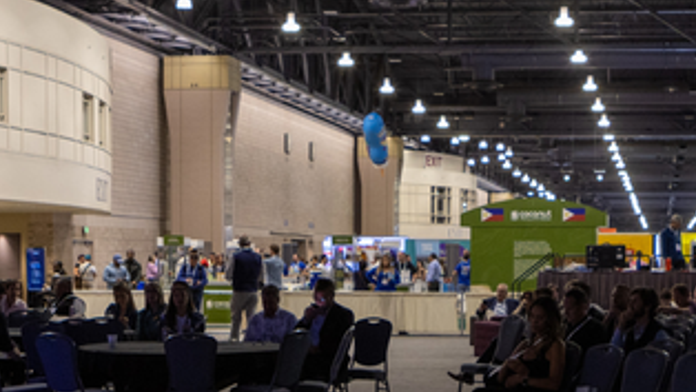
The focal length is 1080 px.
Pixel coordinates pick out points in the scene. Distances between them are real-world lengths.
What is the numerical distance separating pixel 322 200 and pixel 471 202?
1284 centimetres

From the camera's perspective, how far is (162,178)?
2577 cm

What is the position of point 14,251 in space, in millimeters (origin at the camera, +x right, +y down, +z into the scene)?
(-7106, 1178, 22761)

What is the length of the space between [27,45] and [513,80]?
17.7 m

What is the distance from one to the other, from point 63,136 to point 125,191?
3859mm

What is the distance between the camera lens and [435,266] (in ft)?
80.3

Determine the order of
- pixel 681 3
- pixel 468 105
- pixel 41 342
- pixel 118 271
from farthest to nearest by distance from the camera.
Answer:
pixel 468 105
pixel 681 3
pixel 118 271
pixel 41 342

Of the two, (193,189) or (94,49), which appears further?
(193,189)

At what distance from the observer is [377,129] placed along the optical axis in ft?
85.9

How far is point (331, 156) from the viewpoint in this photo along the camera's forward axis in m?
37.5

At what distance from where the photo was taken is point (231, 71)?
2456 cm

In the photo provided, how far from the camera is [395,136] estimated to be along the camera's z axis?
38.2m

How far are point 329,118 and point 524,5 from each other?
1282 cm

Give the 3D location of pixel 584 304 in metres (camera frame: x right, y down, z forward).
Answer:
(1.69, 0.78, 7.83)

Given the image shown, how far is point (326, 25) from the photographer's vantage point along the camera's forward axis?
2532cm

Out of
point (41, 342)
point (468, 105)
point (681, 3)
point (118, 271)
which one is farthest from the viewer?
point (468, 105)

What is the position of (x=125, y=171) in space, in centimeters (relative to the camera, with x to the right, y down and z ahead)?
(-497, -54, 2398)

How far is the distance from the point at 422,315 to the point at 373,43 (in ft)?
33.2

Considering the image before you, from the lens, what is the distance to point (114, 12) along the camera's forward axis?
2139 centimetres

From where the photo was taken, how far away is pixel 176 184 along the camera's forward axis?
25698 mm

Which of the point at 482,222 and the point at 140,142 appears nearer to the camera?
the point at 482,222

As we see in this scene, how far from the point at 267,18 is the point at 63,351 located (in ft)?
57.8
